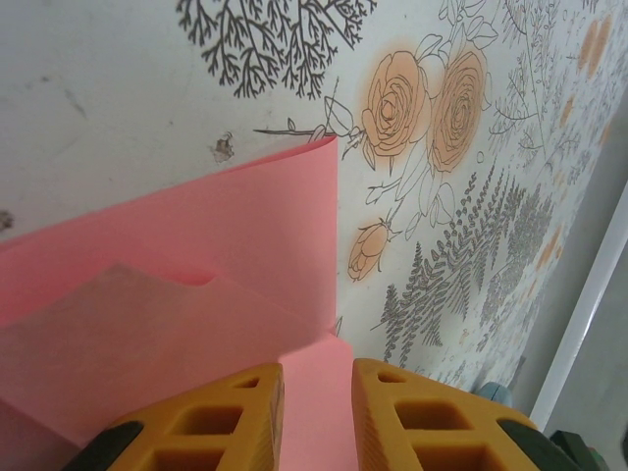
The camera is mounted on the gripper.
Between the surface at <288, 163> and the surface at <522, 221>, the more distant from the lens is the surface at <522, 221>.
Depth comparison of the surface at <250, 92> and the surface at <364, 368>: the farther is the surface at <364, 368>.
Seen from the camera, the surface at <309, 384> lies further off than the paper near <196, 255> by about 43 millimetres.
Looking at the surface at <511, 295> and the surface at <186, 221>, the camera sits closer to the surface at <186, 221>.
